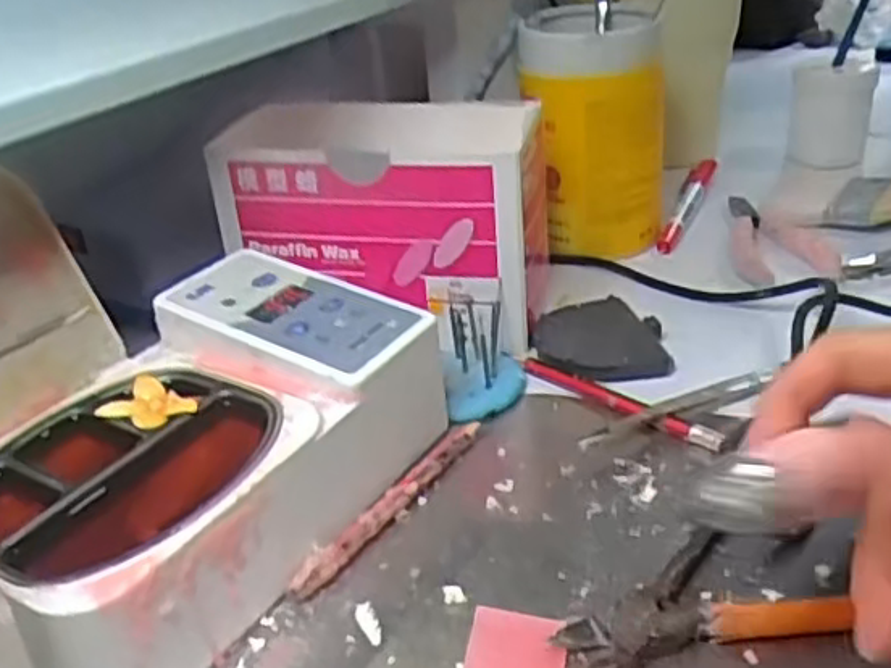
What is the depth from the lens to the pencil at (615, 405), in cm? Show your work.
Opposite edges: (524, 365), (724, 445)
Real span across the view ~ 9.6 cm
Span in pixels = sqrt((724 - 524)**2 + (445 - 365)**2) = 215 px
Focal length ~ 920 px
Depth = focal length * real span / span in pixels = 920 * 9.6 / 215 = 41.1 cm
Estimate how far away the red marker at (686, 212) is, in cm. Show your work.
Opposite edges: (709, 159), (662, 254)
Real span across the view ~ 6.9 cm
Span in pixels = sqrt((709 - 662)**2 + (254 - 159)**2) = 106 px
Depth = focal length * real span / span in pixels = 920 * 6.9 / 106 = 59.9 cm
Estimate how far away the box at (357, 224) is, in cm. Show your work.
Opposite edges: (219, 229), (547, 229)
Real span across the view ~ 17.2 cm
Span in pixels = 547 - 219 = 328 px
Depth = focal length * real span / span in pixels = 920 * 17.2 / 328 = 48.2 cm
